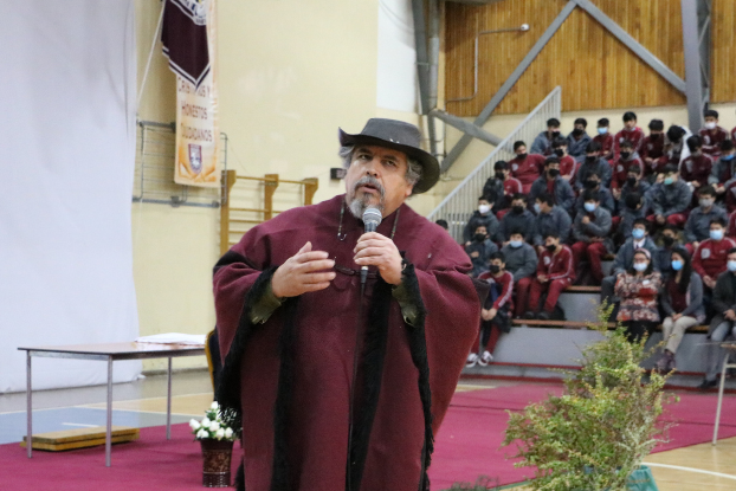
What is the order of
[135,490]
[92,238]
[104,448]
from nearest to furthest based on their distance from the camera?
1. [135,490]
2. [104,448]
3. [92,238]

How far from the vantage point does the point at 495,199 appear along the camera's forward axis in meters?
14.2

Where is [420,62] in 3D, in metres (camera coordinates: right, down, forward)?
(0.84, -2.93, 16.55)

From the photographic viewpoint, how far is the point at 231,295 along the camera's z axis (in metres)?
2.56

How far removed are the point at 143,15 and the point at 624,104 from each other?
7.28m

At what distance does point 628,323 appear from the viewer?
36.6 ft

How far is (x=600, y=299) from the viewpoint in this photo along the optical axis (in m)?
12.0

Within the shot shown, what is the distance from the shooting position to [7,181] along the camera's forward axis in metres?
9.81

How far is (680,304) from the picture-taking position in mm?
11136

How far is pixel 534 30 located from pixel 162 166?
7.03m

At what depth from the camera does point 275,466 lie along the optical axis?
2.49 metres

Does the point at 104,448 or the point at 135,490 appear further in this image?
the point at 104,448

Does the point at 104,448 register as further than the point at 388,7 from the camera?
No

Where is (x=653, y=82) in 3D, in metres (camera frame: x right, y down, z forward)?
(4.13, -2.36, 14.91)

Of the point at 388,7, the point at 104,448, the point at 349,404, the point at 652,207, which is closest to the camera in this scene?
the point at 349,404

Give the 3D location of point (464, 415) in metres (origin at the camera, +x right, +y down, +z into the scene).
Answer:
(0.79, 1.39, 8.38)

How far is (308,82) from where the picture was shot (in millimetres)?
13633

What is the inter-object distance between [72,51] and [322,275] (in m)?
8.85

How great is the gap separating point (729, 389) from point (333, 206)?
9.04m

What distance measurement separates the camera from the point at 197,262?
40.1ft

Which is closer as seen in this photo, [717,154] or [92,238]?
[92,238]

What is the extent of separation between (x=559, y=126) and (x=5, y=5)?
26.3ft

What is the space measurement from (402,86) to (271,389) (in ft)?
46.2
